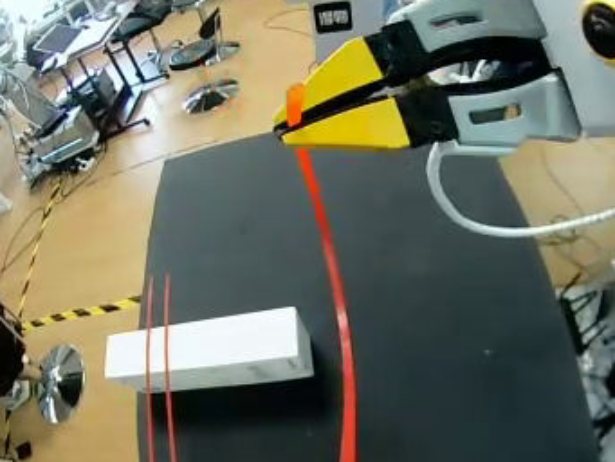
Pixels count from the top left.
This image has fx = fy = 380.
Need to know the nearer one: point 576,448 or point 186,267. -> point 576,448
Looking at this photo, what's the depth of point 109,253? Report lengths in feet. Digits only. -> 5.9
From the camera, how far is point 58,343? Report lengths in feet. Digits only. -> 5.1
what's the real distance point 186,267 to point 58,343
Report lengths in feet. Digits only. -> 4.7
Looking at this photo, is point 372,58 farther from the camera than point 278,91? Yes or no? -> no
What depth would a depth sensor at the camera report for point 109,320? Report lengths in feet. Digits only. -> 5.1
